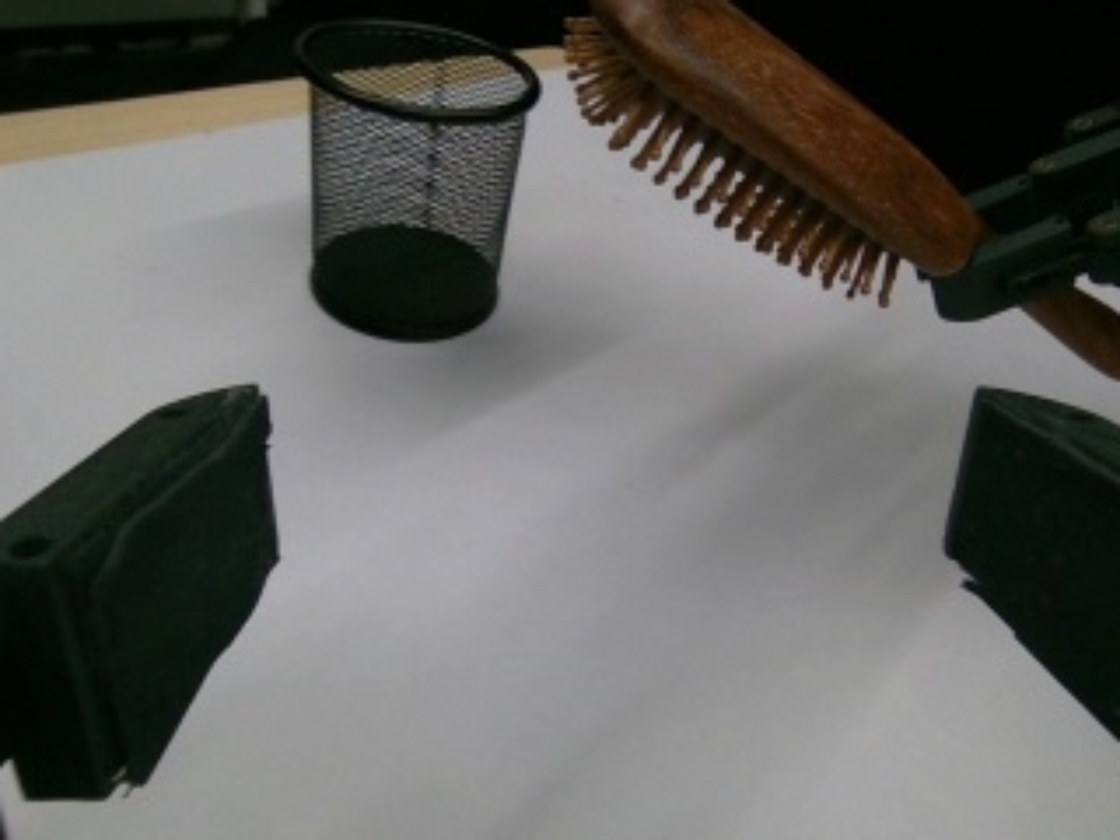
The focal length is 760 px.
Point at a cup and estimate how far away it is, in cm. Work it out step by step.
Position in the image: (407, 288)
Edges: (313, 180), (512, 180)
Apparent size = 512 - 313 = 199 px
Physical size ~ 7.4 cm
Depth = focal length * physical size / apparent size = 760 * 7.4 / 199 = 28.3 cm
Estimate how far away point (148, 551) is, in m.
0.070
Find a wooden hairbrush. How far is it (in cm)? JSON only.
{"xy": [803, 173], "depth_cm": 20.2}
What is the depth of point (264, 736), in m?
0.193
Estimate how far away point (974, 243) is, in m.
0.232
